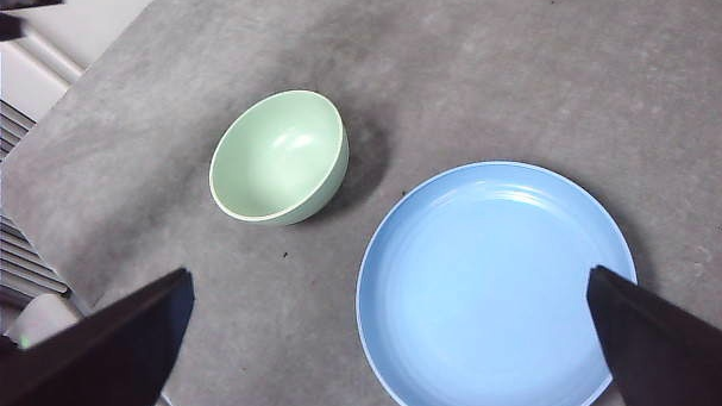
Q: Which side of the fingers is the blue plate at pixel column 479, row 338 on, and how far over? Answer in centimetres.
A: 6.4 centimetres to the right
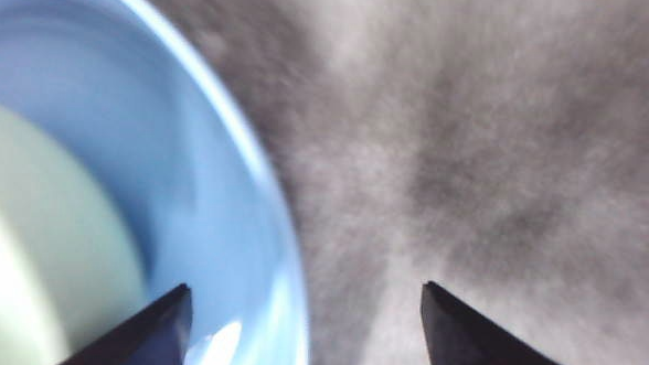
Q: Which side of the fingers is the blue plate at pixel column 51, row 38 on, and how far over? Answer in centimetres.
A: 7.3 centimetres to the left
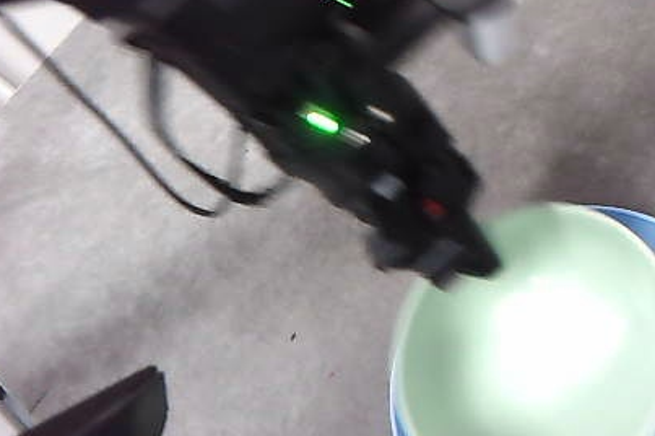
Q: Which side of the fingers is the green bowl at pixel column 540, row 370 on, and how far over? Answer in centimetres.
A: 5.4 centimetres to the right
